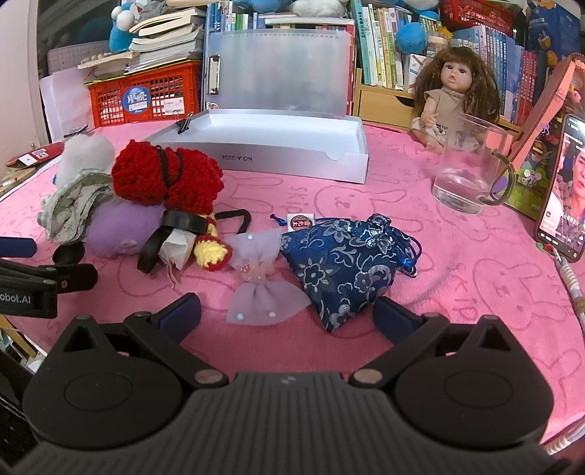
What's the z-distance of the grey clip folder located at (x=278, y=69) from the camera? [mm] It's roughly 536 millimetres from the lens.
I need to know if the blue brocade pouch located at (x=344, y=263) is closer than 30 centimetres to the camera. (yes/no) Yes
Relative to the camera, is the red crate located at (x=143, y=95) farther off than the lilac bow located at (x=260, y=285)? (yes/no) Yes
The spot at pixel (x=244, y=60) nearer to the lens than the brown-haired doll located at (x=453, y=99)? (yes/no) No
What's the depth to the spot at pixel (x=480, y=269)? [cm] Roughly 19.0 centimetres.
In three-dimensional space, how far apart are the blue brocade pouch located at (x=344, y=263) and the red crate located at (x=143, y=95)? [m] That's roughly 0.719 metres.
